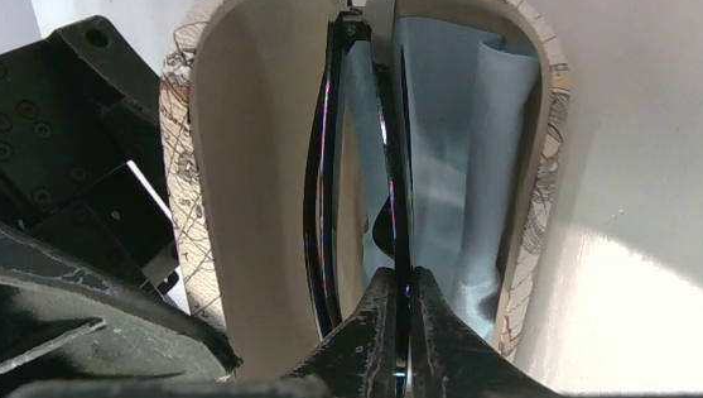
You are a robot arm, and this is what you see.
### does point (289, 30) sit further than 31 cm away from the lens
No.

### Find the distance between point (54, 201) and the camera. Tell me briefly.
From the viewpoint of this photo, point (54, 201) is 19.4 cm away.

### Guess how far point (181, 3) is from the lens. Tell me briefly.
The camera is separated from point (181, 3) by 29.8 cm.

### Is point (220, 187) nearer the camera than point (43, 138), or is it the reverse? Tell me briefly.
In the comparison between point (220, 187) and point (43, 138), the closer to the camera is point (220, 187).

### camera to point (141, 104) longer than camera to point (521, 255)?
Yes.

### Distance, point (220, 187) to point (43, 138)? Tell me briefly.
Point (220, 187) and point (43, 138) are 10.8 cm apart.

